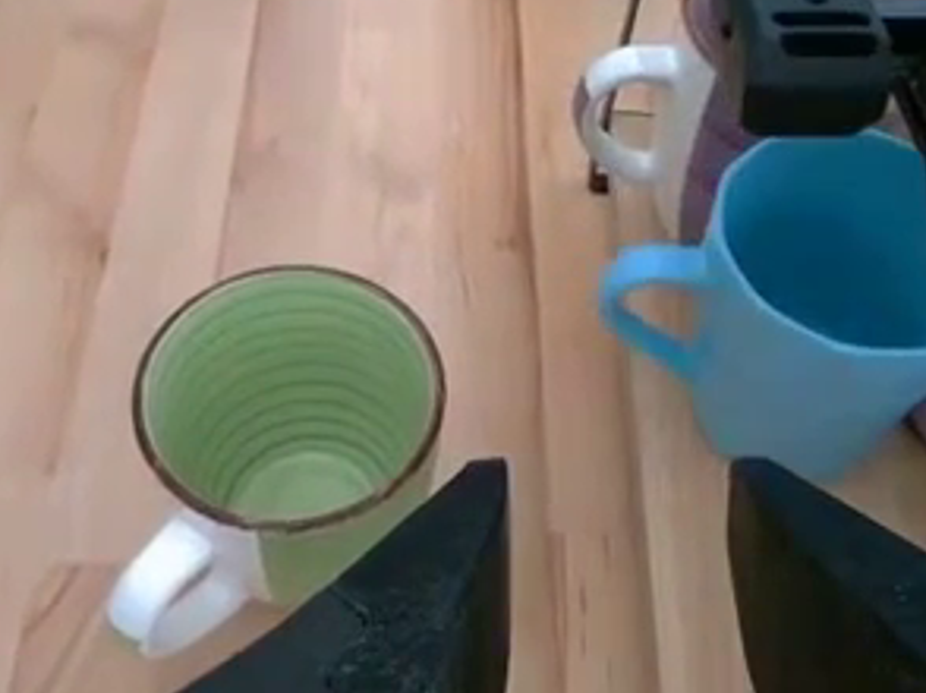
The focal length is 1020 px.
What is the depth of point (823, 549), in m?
0.08
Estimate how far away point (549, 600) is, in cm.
37.8
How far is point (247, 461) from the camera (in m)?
0.36
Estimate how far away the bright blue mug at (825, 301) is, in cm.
31.7
